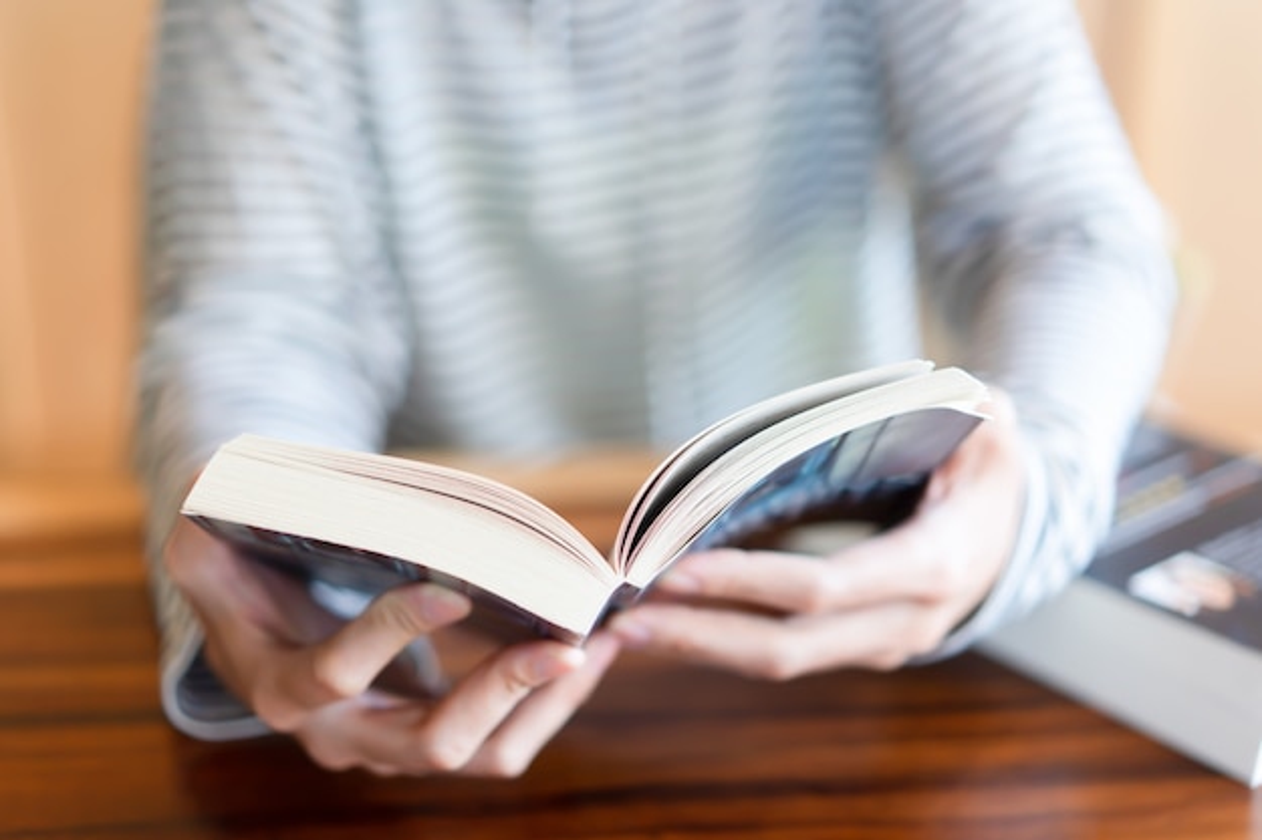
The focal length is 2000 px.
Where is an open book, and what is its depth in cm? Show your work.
Location: (559, 561)
Endpoints: (184, 512), (976, 422)
Size in pixels = √((976 − 184)² + (512 − 422)²) = 797 px
True size ≈ 20.5 cm
Distance from the camera = focal length × true size / size in pixels = 2000 × 20.5 / 797 = 51.4 cm
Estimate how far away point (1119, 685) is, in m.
0.645
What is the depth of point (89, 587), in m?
0.756
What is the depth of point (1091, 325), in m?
0.698
